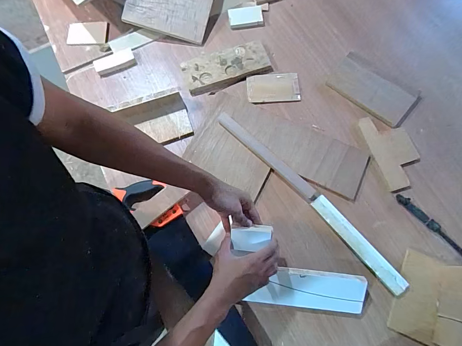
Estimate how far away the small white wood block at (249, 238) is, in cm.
54.3
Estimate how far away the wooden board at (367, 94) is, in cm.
74.0
